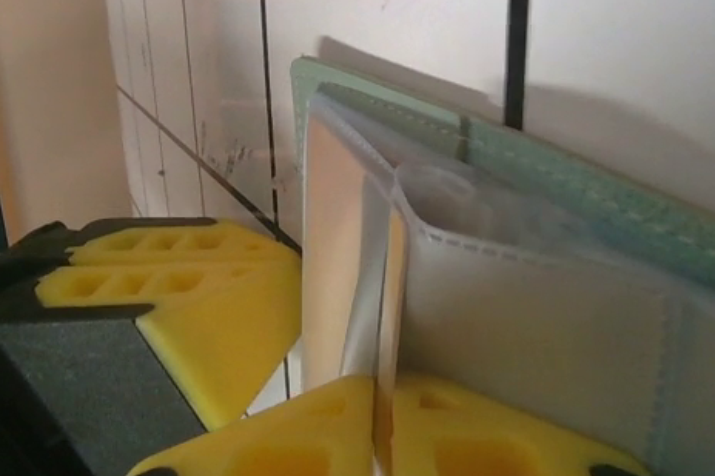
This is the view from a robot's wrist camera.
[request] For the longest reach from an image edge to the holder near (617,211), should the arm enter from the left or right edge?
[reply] left
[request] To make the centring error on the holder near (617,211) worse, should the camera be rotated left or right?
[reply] left
